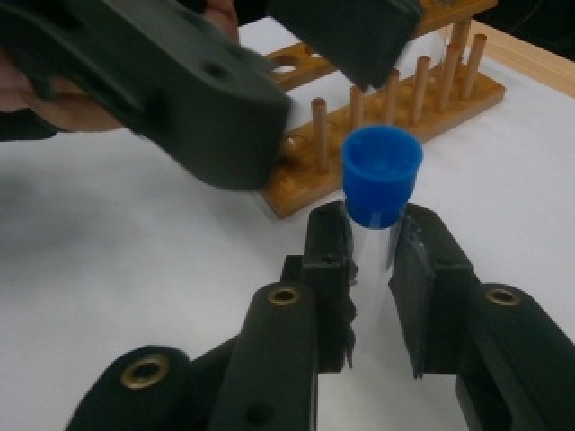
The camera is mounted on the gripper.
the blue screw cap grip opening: 12 millimeters
